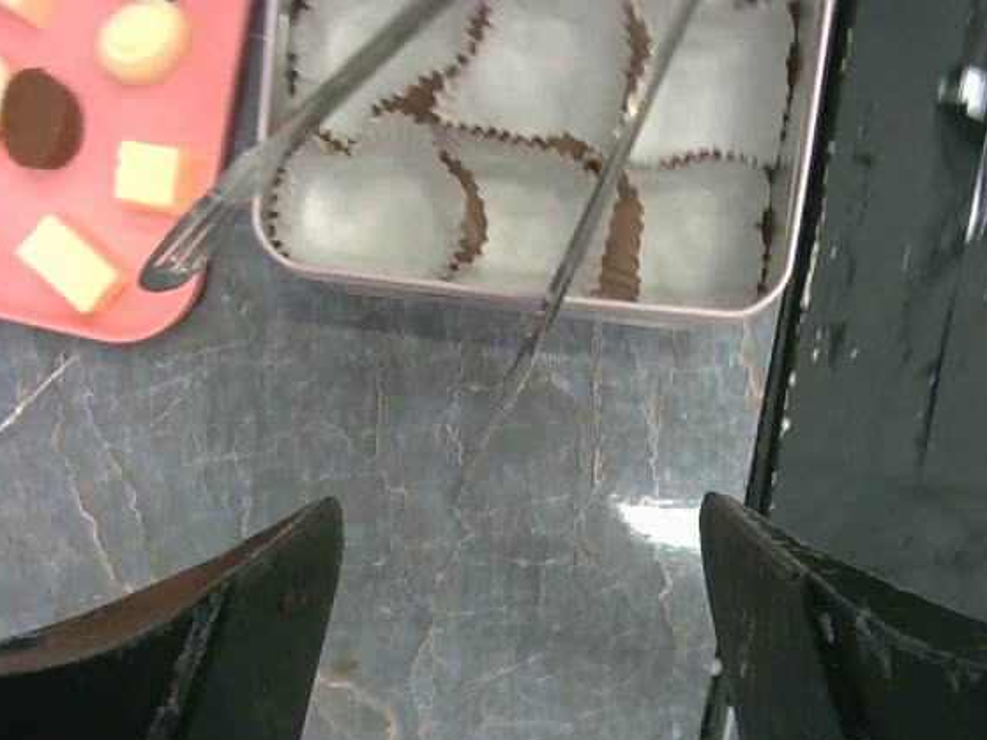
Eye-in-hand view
<question>When the gripper slides sideways to push the thin metal utensil seen at <189, 246>, which side of the gripper trails, right or left, from the camera's view?</question>
<answer>right</answer>
<question>Pushing the smooth pink tray seen at <186, 110> from its right side in the image, would it travel toward the middle or the edge of the photo?</question>
<answer>the edge</answer>
<question>With columns numbered from the right edge, is the column shift that would bring the thin metal utensil seen at <189, 246> to the centre negative or positive?</question>
<answer>negative</answer>
<question>Suppose a sheet of paper hides the photo's right half. Would most of the silver container seen at <661, 317> be hidden?</question>
<answer>yes</answer>
<question>If you covered the half of the photo that does show the part of the silver container seen at <661, 317>, which half would stay visible, right or left?</question>
<answer>left</answer>
